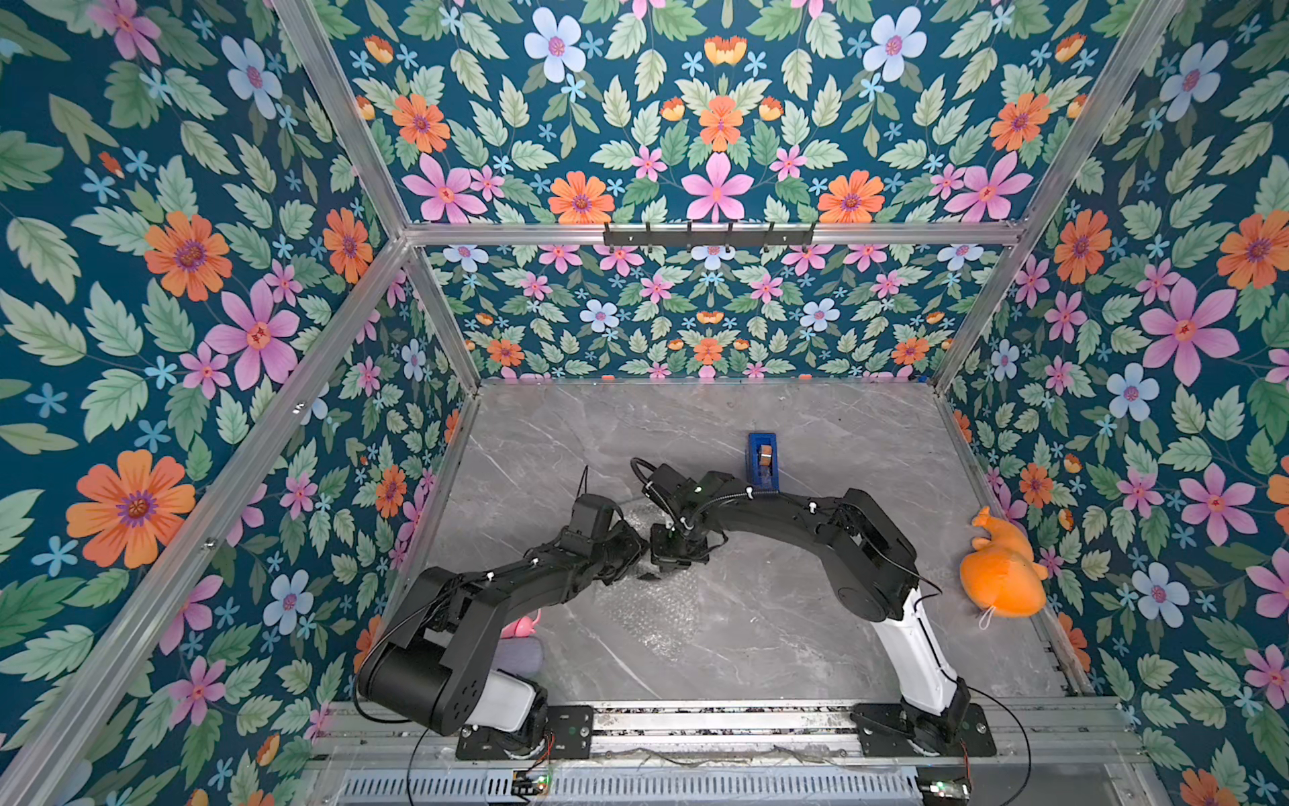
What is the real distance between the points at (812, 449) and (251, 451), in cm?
96.4
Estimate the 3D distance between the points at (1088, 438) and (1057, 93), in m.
0.562
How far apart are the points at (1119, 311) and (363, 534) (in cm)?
130.9
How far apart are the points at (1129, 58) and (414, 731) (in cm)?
147.8
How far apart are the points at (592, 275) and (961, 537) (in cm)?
91.4
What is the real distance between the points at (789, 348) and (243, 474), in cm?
102.6
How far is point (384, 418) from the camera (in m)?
0.934
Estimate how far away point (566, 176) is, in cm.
87.6
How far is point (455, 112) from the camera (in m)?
0.797
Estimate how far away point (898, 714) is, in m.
0.762
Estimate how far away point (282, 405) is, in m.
0.663
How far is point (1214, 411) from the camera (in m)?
0.634
